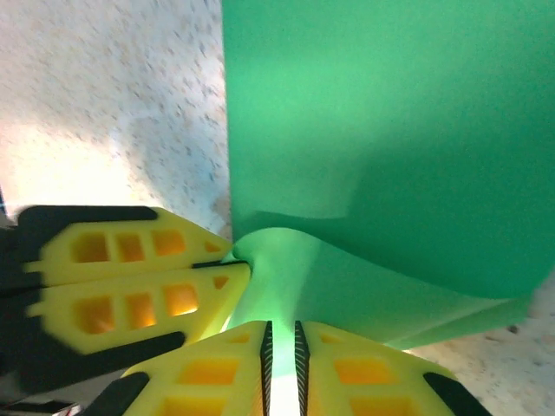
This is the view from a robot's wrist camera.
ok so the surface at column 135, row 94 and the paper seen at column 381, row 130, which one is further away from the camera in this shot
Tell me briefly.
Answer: The farther one is the surface at column 135, row 94.
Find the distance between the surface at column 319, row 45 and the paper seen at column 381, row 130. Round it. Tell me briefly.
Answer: The distance is about 1 inch.
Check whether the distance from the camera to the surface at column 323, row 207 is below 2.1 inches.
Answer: no
